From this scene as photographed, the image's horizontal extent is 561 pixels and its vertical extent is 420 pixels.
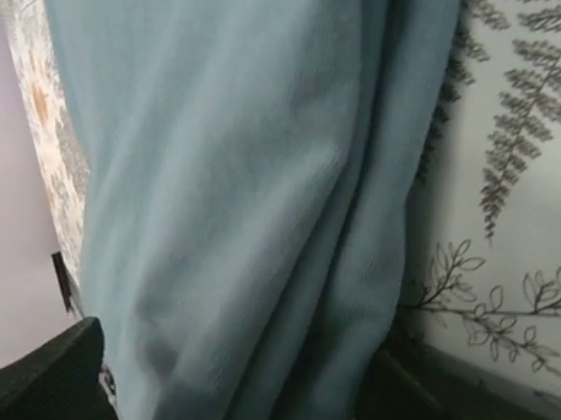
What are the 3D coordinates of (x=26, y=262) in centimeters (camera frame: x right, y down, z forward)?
(-34.6, 7.1, 74.5)

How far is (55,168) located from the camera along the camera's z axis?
561 mm

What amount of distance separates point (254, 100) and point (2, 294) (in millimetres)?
746

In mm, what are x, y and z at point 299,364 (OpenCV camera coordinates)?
(4, 34, 124)

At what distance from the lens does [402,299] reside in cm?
13.1

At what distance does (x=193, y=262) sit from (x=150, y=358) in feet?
0.10

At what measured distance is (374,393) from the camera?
0.389ft

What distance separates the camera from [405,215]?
0.12 meters

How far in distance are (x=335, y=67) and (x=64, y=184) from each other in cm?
48.9

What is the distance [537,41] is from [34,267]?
0.77 metres

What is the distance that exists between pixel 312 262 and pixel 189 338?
0.04 m

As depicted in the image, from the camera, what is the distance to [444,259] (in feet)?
0.38

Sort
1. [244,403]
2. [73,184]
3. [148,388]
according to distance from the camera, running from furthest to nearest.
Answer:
1. [73,184]
2. [148,388]
3. [244,403]

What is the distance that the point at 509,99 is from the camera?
0.10 meters

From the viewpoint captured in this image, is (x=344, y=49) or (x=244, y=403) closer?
(x=344, y=49)

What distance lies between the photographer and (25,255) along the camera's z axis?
74.1cm

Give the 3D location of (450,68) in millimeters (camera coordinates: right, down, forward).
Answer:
(29, -24, 104)

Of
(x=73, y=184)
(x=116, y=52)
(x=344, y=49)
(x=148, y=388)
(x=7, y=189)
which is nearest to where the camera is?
(x=344, y=49)

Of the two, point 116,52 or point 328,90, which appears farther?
point 116,52

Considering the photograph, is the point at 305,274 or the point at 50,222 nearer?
the point at 305,274

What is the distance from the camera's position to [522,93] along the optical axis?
0.09 metres

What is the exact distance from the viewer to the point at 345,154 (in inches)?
4.13

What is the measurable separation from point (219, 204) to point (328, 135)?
3.3 centimetres
